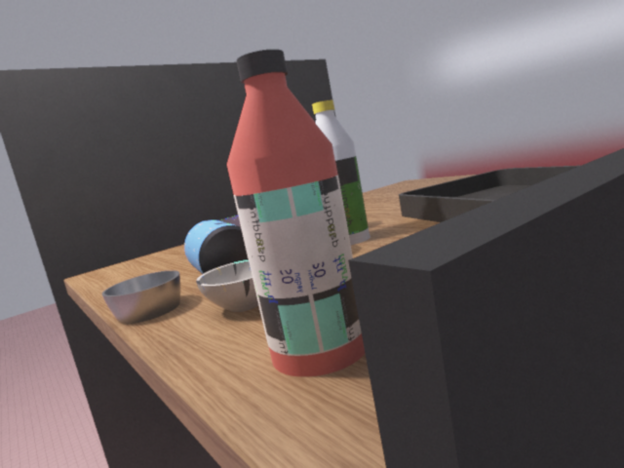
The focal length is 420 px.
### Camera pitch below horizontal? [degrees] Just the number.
11

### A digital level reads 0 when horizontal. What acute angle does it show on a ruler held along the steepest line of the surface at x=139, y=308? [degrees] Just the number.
76

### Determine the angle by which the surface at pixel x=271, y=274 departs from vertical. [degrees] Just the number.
0

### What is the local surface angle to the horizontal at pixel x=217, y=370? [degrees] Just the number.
0

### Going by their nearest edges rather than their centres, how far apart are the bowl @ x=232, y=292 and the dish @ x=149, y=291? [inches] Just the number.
1.7

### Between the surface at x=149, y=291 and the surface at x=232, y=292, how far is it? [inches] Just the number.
4.2

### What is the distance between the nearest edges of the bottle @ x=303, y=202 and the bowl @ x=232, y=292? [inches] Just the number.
2.8

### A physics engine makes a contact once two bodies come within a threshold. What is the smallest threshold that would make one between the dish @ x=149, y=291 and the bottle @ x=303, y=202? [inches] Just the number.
7.1

